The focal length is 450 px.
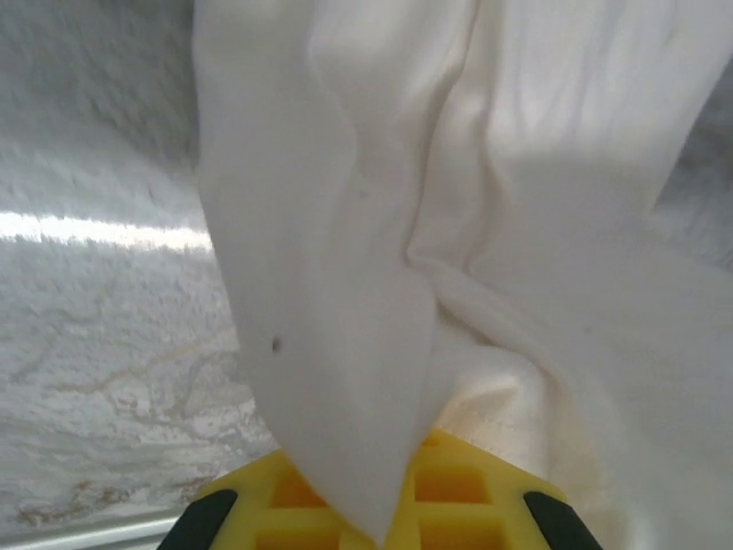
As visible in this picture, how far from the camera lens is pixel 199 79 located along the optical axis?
0.116 m

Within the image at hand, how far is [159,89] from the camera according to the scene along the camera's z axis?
11.6 cm

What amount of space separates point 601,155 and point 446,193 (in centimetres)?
7.3

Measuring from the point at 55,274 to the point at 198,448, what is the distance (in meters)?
0.093

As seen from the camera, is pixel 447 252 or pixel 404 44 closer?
pixel 404 44

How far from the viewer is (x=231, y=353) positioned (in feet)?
0.547

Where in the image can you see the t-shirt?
(345, 288)

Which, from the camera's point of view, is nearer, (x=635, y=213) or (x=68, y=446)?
(x=68, y=446)

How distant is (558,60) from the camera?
15.3cm

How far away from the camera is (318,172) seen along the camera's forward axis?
4.84 inches

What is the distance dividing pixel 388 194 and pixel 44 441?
0.485ft

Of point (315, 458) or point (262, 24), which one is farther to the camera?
point (262, 24)

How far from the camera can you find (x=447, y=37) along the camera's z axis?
0.133m

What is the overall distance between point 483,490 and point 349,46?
115 mm

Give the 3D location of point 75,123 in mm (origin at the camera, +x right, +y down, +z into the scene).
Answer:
(-75, -39, 113)

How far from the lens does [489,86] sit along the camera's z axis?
147mm

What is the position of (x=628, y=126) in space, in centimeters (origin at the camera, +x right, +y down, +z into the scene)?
(10.2, -5.9, 17.7)

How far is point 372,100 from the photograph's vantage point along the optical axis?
0.134m
